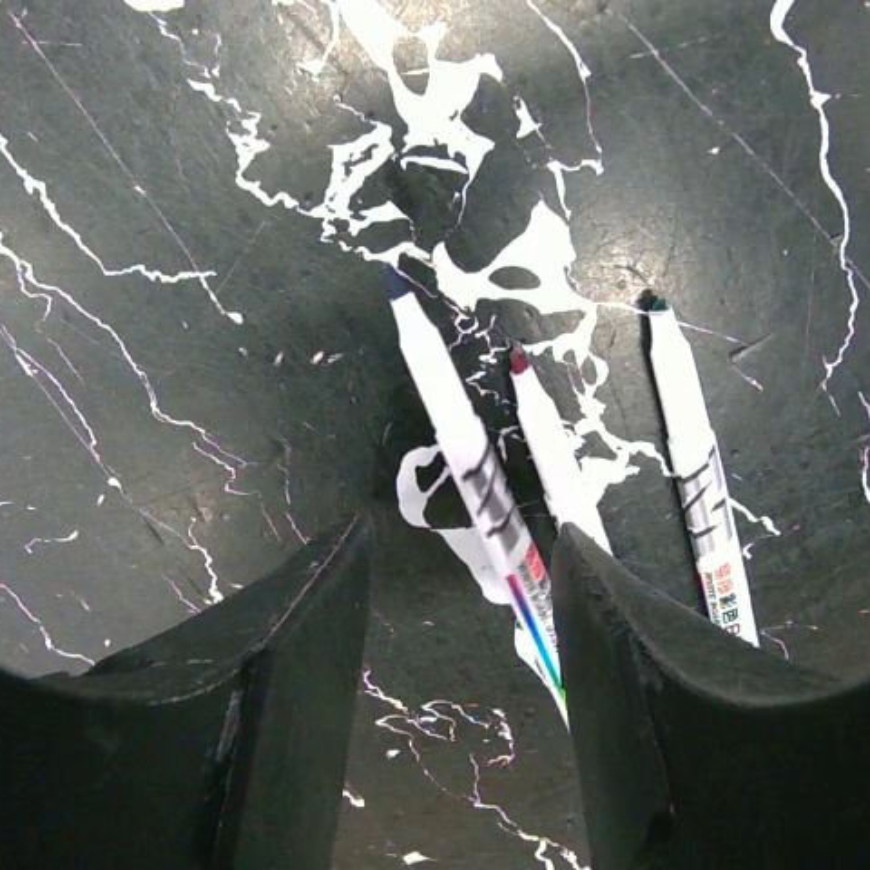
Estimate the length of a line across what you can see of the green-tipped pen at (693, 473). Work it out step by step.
Actual span ≈ 1.0 cm
Edges: (674, 478), (721, 467)
Span in pixels = √((721 − 674)² + (478 − 467)²) = 48 px
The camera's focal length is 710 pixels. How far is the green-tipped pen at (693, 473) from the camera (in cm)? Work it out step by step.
Distance = focal length × actual span ÷ span in pixels = 710 × 1.0 ÷ 48 = 14.8 cm
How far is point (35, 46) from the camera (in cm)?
12.1
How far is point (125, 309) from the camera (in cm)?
14.0
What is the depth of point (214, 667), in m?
0.074
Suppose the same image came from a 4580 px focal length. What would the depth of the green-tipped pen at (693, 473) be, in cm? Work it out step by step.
Distance = focal length × actual span ÷ span in pixels = 4580 × 1.0 ÷ 48 = 95.4 cm
